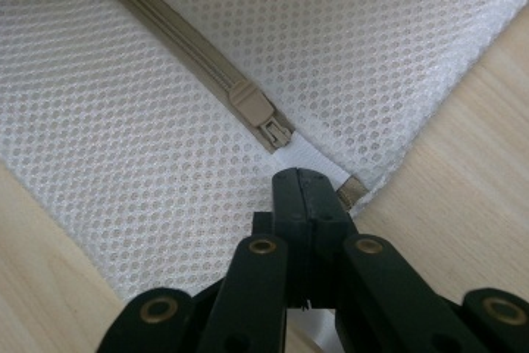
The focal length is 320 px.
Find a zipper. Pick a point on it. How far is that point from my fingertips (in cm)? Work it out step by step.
Where the fingertips would meet: at (295, 194), depth ≈ 11.2 cm
Zipper: at (241, 96), depth ≈ 11.9 cm
Forward = object depth − fingertip depth = 11.9 − 11.2 = 0.7 cm
Right of the fingertips ≈ -1.9 cm
Down from the fingertips ≈ -3.6 cm
Total distance = √(forward² + right² + down²) = √(0.7² + (-1.9)² + (-3.6)²) = 4.1 cm
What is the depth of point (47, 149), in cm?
12.2
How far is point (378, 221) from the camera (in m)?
0.11
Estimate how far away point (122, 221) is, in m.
0.12
